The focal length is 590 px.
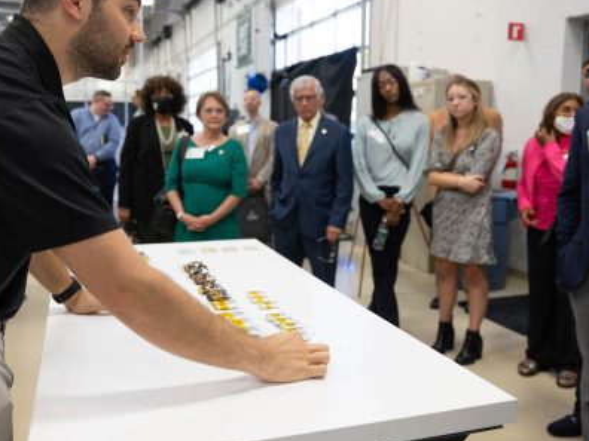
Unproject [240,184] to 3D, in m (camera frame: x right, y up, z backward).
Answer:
(-0.26, 0.17, -2.78)

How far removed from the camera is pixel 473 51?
14.8 feet

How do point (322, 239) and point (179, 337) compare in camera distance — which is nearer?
point (179, 337)

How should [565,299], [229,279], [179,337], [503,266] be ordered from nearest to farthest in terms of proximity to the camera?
[179,337], [229,279], [565,299], [503,266]

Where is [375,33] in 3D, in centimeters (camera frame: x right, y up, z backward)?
(80, 186, -578)

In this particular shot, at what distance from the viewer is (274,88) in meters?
7.68

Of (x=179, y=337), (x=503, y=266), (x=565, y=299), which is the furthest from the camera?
(x=503, y=266)

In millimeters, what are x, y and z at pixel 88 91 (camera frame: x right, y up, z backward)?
(-3331, 2091, -9219)

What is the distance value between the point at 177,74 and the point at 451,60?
983 centimetres

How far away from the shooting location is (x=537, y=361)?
2.84 m

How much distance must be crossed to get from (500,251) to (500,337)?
3.47 feet

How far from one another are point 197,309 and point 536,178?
236 cm

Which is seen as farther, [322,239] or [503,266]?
[503,266]

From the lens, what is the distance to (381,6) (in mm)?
5639

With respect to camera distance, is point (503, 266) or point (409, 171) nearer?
point (409, 171)

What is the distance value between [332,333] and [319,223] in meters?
1.72

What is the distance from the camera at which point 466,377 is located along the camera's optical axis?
3.43 ft

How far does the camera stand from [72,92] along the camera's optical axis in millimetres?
8826

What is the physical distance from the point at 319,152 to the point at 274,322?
1737 millimetres

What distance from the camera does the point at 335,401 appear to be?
94 cm

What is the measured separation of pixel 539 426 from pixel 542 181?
1.12 m

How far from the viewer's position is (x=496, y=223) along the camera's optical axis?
407 cm

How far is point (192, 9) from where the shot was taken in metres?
11.5
